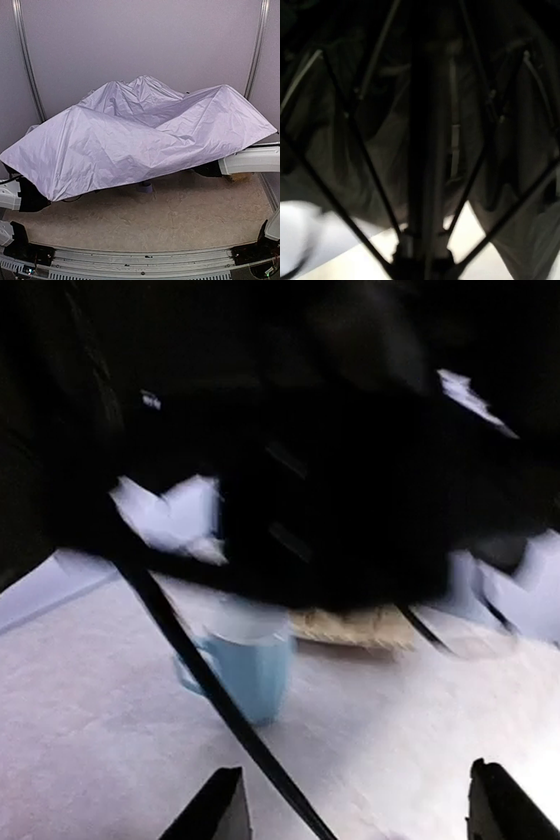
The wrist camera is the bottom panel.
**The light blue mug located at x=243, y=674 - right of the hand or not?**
no

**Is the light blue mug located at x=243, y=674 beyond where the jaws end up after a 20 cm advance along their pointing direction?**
yes

